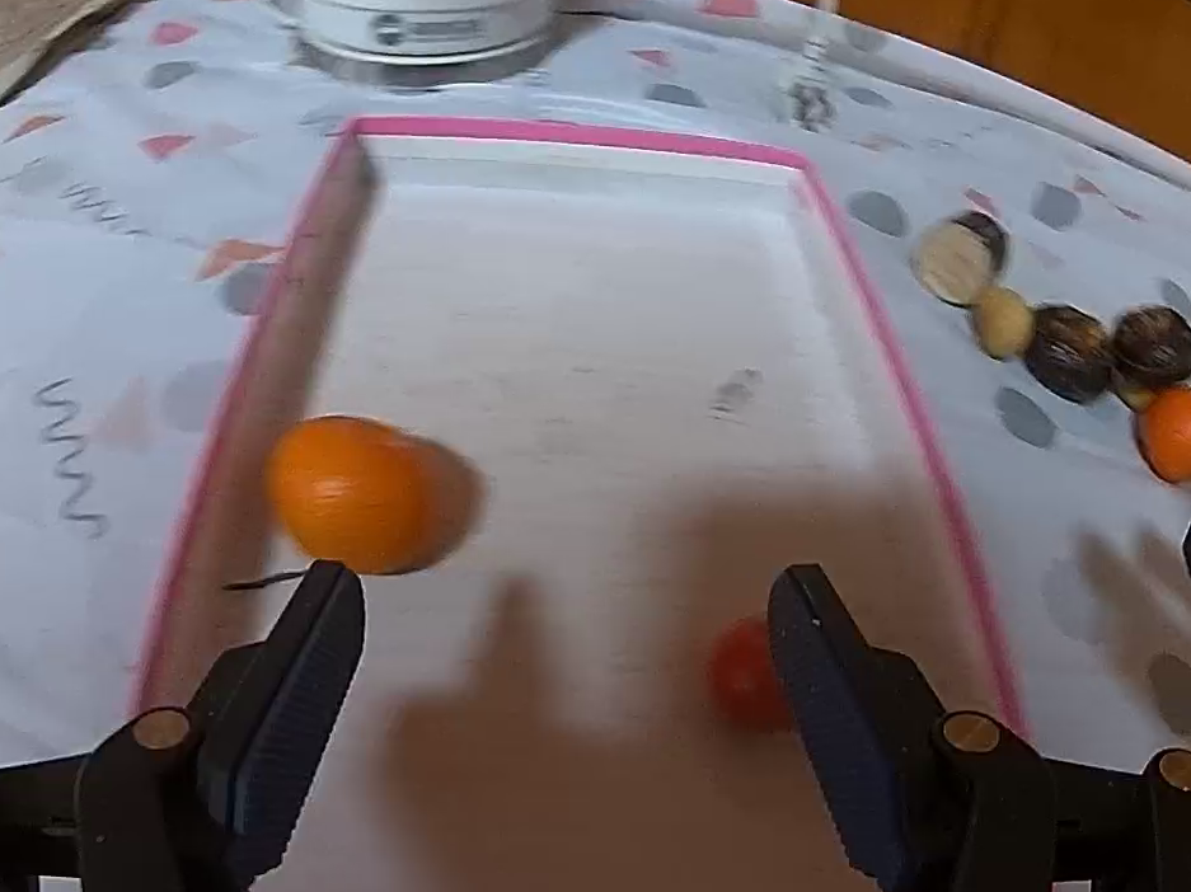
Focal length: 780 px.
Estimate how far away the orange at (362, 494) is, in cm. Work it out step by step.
Real size ≈ 3.8 cm
Opposite edges: (268, 494), (432, 494)
Size in pixels = 432 − 268 = 164 px
Depth = focal length × real size ÷ size in pixels = 780 × 3.8 ÷ 164 = 18.1 cm
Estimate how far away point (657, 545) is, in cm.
20.4
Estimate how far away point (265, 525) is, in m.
0.192
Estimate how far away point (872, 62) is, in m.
0.459
